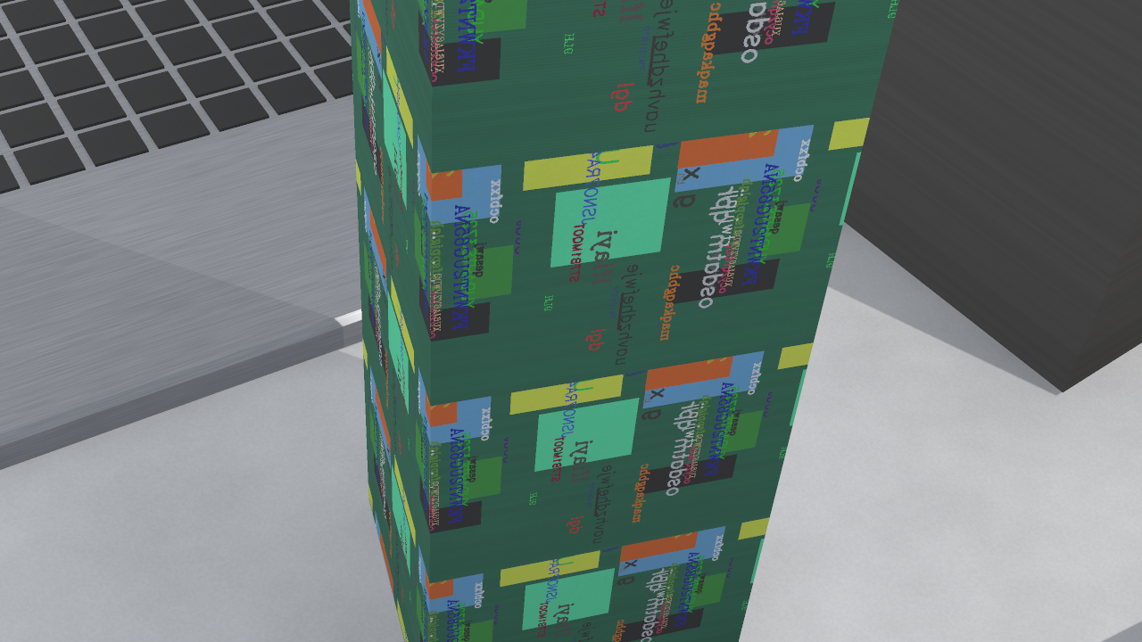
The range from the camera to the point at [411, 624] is 0.333 m.
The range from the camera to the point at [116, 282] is 0.413 m.
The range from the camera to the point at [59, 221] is 0.429 m.
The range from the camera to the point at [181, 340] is 0.399 m.
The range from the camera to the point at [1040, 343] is 0.421 m.
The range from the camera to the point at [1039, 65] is 0.383 m.
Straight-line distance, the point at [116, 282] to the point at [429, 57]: 0.227 m.
